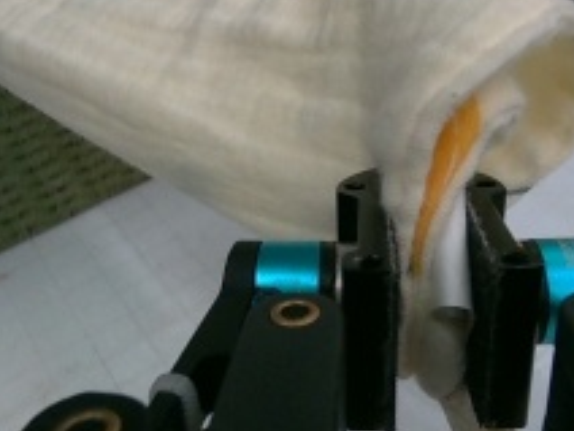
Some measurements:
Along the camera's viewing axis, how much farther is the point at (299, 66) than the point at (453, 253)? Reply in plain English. 4.3 cm.
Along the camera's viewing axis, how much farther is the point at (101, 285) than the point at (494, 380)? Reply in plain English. 27.3 cm.
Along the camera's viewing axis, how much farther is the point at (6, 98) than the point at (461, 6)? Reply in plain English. 23.9 cm.
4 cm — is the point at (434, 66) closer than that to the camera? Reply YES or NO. NO.
